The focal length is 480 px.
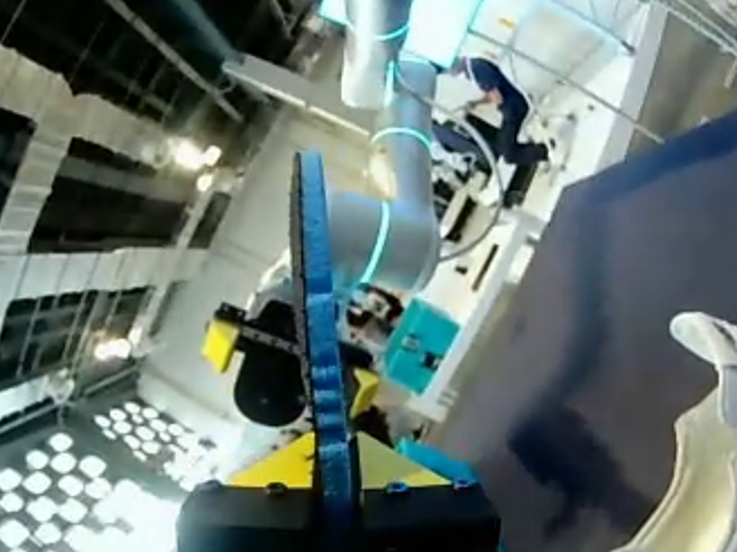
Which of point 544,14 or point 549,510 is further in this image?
point 544,14

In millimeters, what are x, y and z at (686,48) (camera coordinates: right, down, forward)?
(1912, -1308, 2109)

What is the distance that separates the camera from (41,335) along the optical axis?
17.792ft

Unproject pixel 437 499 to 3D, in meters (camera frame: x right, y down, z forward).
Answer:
(0.013, 0.042, 0.082)

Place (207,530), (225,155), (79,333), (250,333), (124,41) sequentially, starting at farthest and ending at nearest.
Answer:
1. (225,155)
2. (79,333)
3. (124,41)
4. (250,333)
5. (207,530)

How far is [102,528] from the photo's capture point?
537.5cm

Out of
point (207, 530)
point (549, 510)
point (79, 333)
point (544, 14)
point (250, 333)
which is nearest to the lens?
point (207, 530)

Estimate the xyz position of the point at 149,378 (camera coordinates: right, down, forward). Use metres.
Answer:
(-3.767, 1.813, 7.502)

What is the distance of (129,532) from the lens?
5.58 meters

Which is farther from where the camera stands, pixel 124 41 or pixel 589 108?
pixel 124 41

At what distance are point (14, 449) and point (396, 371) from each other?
22.272ft

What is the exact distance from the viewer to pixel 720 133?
0.48m

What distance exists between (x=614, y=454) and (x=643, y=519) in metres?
0.11

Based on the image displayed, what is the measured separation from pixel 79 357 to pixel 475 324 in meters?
7.06

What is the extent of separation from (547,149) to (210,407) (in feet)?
21.46

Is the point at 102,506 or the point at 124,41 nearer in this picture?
the point at 124,41

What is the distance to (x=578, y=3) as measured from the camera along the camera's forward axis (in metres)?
2.78

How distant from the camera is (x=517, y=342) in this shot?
92.2cm

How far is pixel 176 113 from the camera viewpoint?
621.5 cm

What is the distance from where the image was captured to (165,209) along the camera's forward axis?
7.14m

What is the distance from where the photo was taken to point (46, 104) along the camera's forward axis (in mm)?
3741

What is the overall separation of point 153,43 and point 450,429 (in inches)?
225.39

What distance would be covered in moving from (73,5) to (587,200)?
16.472 feet
